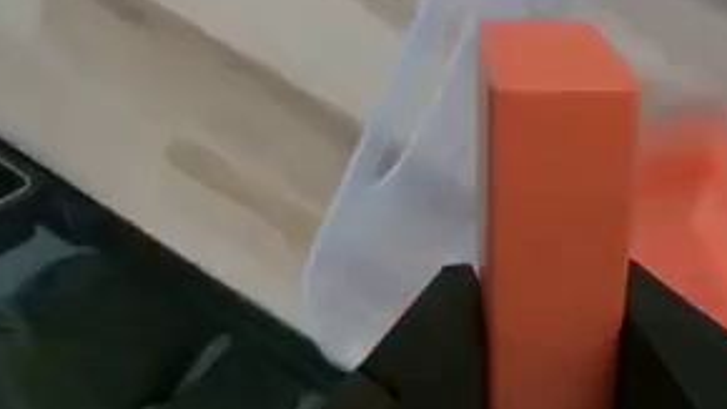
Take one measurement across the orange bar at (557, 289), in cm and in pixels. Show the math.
Real span ~ 1.4 cm
Opposite edges: (485, 289), (625, 289)
Apparent span = 625 - 485 = 140 px
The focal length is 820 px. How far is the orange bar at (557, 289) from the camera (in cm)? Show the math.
Distance from the camera = focal length * real span / apparent span = 820 * 1.4 / 140 = 8.2 cm
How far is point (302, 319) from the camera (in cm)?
32.0
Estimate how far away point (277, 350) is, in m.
0.331
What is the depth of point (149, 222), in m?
0.333
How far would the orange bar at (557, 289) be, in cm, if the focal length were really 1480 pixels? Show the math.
Distance from the camera = focal length * real span / apparent span = 1480 * 1.4 / 140 = 14.8 cm
